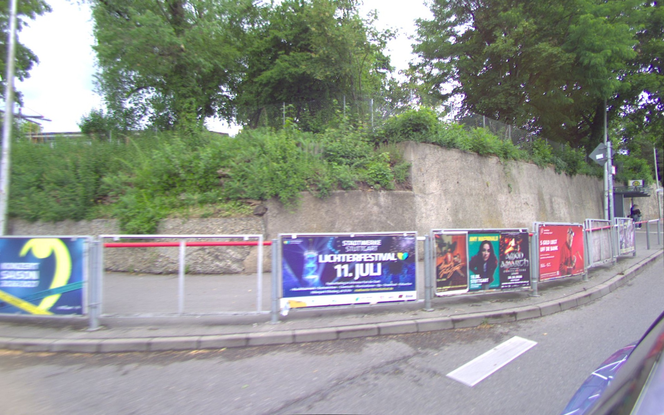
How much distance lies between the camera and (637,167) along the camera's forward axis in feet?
110

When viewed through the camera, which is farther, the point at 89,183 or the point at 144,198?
the point at 89,183

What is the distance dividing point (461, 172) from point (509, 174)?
3.36 metres

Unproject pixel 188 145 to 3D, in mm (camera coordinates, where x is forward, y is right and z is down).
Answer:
(9042, -3671, -1473)

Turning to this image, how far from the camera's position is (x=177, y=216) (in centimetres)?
773

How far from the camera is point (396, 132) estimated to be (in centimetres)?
1049

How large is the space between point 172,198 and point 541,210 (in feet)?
50.1

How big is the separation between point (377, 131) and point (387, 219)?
3.39 m

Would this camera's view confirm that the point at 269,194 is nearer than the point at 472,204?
Yes

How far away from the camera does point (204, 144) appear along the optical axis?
440 inches

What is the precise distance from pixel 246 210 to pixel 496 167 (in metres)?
10.00

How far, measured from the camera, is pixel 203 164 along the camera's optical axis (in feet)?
29.1

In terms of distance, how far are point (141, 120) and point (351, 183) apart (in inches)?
486

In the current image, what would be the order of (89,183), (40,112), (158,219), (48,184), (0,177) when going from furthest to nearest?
(40,112)
(0,177)
(48,184)
(89,183)
(158,219)

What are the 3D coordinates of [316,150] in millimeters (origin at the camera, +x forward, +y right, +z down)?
(9564, -314, -1417)

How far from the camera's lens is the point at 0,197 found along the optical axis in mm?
10841

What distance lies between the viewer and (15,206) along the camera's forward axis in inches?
366

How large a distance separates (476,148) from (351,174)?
254 inches

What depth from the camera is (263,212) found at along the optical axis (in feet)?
25.6

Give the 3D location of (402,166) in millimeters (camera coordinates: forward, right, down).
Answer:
(9818, 2138, -1022)

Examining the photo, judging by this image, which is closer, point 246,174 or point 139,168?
point 246,174

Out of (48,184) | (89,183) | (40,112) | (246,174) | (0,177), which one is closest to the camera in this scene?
(246,174)

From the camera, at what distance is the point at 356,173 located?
8685mm
